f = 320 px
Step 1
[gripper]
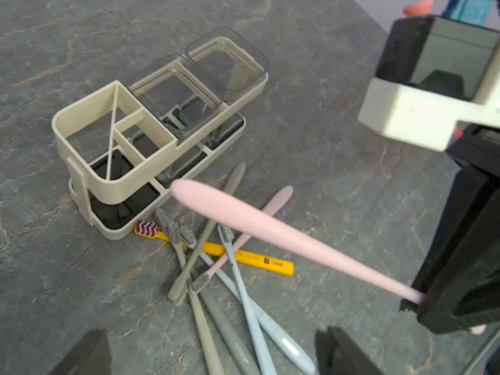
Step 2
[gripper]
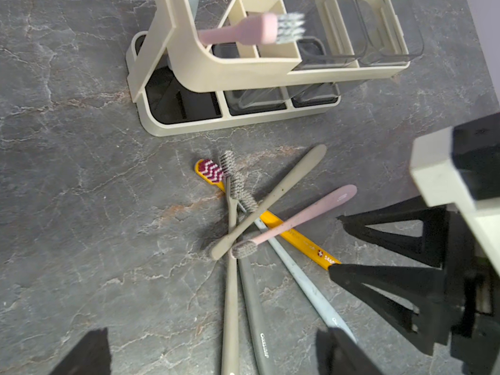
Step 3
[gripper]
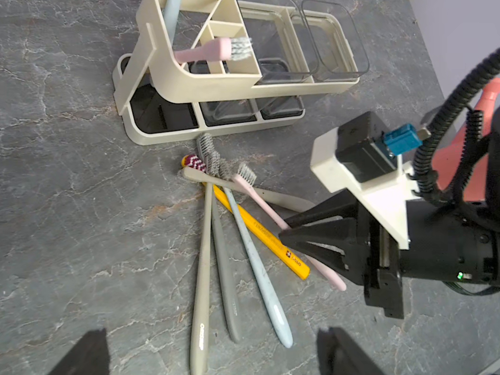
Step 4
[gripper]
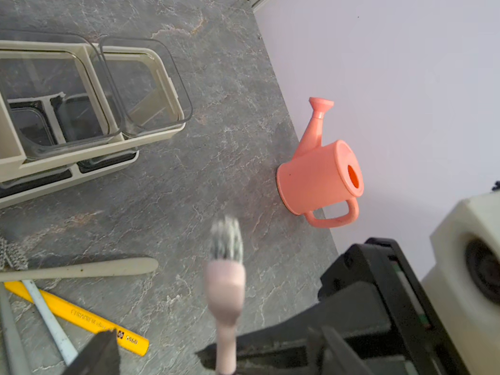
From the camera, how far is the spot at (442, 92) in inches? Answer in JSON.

{"estimate_in": 25.3}

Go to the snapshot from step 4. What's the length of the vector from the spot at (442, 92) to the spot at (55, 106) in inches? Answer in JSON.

{"estimate_in": 25.9}

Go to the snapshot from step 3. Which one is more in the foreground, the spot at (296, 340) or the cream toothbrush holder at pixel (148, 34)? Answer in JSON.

{"estimate": "cream toothbrush holder at pixel (148, 34)"}

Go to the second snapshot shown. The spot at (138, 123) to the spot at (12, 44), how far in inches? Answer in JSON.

{"estimate_in": 4.1}

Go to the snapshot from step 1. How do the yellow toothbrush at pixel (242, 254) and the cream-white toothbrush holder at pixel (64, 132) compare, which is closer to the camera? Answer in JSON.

{"estimate": "cream-white toothbrush holder"}

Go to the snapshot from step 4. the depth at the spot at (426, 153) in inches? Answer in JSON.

{"estimate_in": 26.5}

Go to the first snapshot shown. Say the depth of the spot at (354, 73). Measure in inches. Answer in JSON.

{"estimate_in": 23.0}

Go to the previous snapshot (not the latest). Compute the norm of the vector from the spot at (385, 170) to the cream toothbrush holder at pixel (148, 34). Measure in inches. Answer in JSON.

{"estimate_in": 7.0}

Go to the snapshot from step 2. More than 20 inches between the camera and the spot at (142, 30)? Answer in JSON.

{"estimate": false}

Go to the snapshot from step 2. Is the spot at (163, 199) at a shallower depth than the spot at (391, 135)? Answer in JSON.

{"estimate": true}

